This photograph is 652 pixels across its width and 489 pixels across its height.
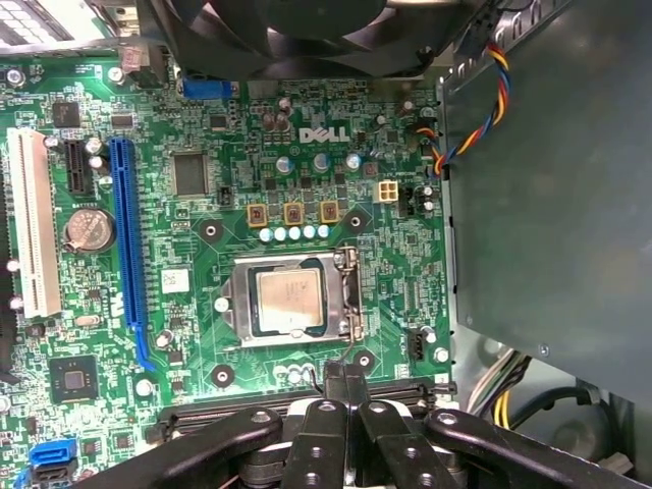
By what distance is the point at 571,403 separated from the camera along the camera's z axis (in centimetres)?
24.8

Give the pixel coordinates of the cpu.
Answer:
[290,302]

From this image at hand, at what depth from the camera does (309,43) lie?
155mm

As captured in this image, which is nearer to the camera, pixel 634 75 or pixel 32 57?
pixel 634 75

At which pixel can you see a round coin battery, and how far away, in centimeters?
(87, 229), 19.3 centimeters

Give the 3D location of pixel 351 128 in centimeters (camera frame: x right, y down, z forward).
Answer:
(1.5, -6.6, 21.5)

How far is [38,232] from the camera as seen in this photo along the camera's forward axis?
0.601ft

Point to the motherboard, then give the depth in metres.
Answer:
(184,143), 0.204 metres

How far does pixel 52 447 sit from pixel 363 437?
17.1 centimetres

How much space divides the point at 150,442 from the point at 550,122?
224mm

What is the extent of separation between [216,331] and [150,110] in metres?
0.117

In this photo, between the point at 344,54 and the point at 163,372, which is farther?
the point at 163,372

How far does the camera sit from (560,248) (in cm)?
14.7

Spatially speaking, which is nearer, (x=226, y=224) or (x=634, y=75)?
(x=634, y=75)

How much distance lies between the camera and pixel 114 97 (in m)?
0.198

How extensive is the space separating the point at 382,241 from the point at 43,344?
0.588ft

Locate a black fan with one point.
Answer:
(276, 31)

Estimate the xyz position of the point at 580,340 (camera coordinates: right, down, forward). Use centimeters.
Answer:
(9.0, 3.1, 14.0)

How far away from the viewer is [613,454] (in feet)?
0.803

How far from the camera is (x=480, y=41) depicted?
0.125 meters

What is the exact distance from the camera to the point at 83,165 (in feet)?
0.617
